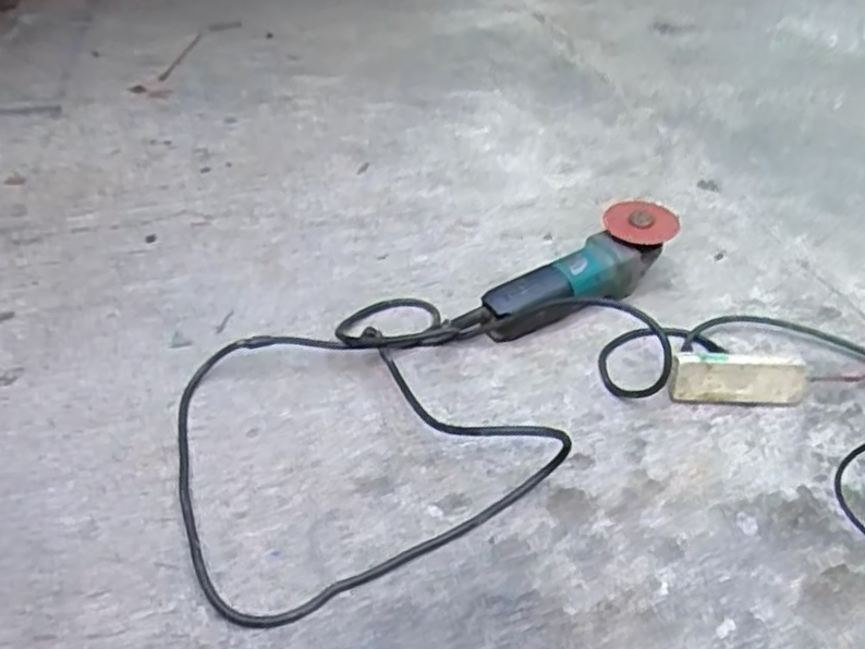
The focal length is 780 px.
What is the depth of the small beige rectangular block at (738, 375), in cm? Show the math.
Edge pixels: (670, 376), (808, 382)
True size ≈ 14.5 cm
Size in pixels = sqrt((808 - 670)^2 + (382 - 376)^2) = 138 px
Depth = focal length * true size / size in pixels = 780 * 14.5 / 138 = 82.0 cm
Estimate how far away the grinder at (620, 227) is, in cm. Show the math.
Edge pixels: (484, 300), (674, 213)
True size ≈ 25.2 cm
Size in pixels = sqrt((674 - 484)^2 + (300 - 213)^2) = 209 px
Depth = focal length * true size / size in pixels = 780 * 25.2 / 209 = 94.0 cm
